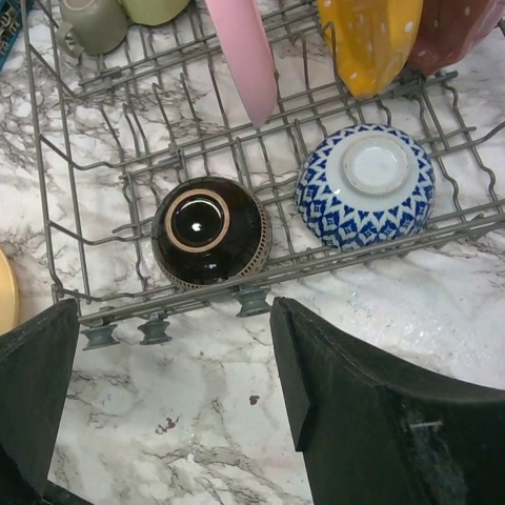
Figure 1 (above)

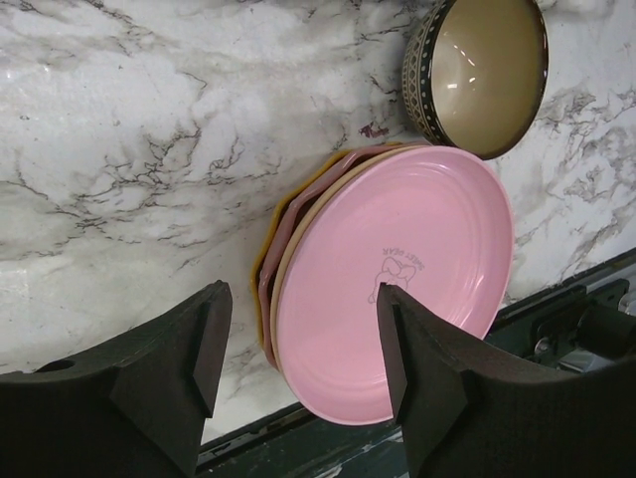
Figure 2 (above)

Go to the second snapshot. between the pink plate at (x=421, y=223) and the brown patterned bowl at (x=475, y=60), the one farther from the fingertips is the brown patterned bowl.
